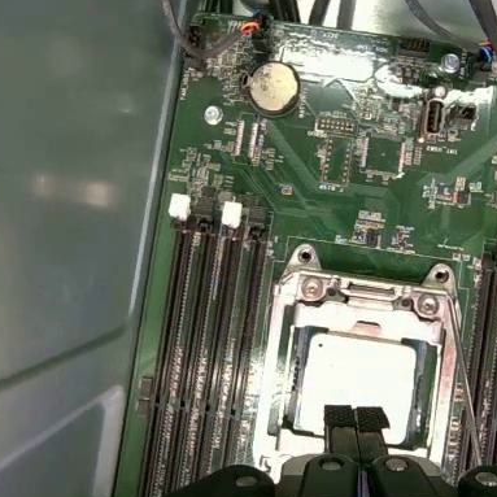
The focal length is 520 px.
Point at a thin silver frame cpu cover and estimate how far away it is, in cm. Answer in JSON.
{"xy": [354, 309], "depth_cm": 20.1}
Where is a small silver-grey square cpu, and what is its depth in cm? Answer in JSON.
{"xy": [357, 378], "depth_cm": 19.8}
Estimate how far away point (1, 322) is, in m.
0.12
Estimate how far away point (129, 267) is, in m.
0.20
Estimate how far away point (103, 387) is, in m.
0.19
